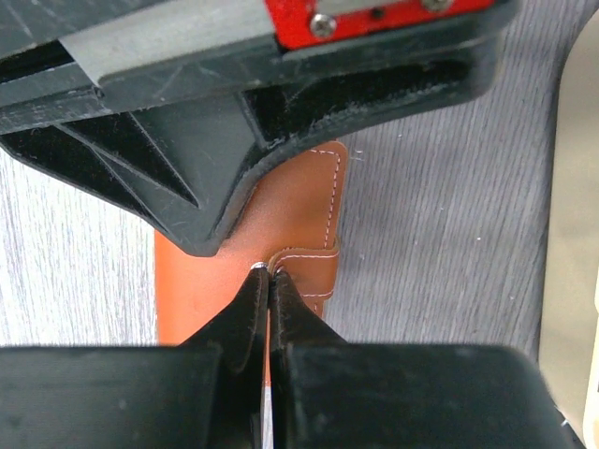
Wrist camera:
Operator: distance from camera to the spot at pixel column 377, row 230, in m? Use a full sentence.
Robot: The spot at pixel column 377, row 230 lies at roughly 0.176 meters from the camera.
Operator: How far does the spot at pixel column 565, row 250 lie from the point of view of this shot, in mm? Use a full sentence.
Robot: In camera coordinates, the spot at pixel column 565, row 250 has a depth of 153 millimeters.
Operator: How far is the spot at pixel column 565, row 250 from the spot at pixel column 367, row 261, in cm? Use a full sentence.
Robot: The segment joining the spot at pixel column 565, row 250 and the spot at pixel column 367, row 261 has a length of 7.4 centimeters.
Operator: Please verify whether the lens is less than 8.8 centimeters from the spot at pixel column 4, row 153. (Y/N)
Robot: N
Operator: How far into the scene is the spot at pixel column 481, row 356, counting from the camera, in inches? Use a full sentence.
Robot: The z-distance from the camera to the spot at pixel column 481, row 356 is 1.3 inches.
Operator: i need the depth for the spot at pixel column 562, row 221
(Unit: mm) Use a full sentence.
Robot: In camera coordinates, the spot at pixel column 562, row 221 has a depth of 154 millimeters.
